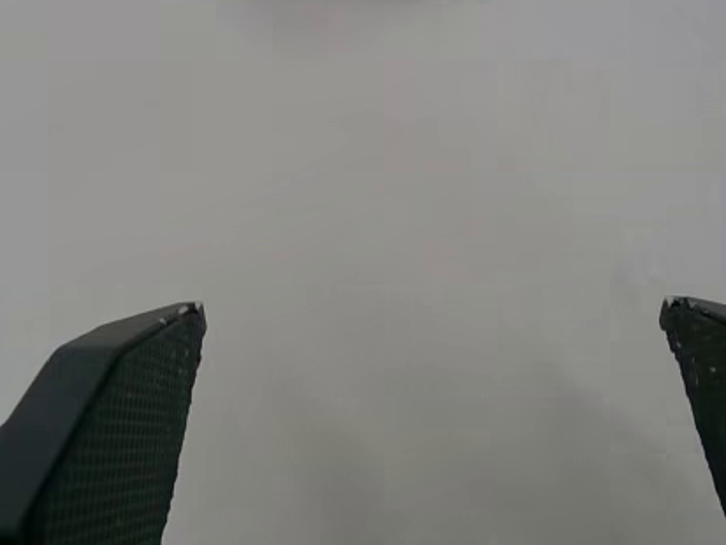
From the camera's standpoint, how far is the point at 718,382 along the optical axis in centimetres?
8.8

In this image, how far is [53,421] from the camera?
0.214 ft

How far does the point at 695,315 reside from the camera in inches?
3.59

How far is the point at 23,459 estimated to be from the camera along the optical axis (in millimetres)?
62

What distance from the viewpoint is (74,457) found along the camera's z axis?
63 millimetres

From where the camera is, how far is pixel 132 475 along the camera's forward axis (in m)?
0.08
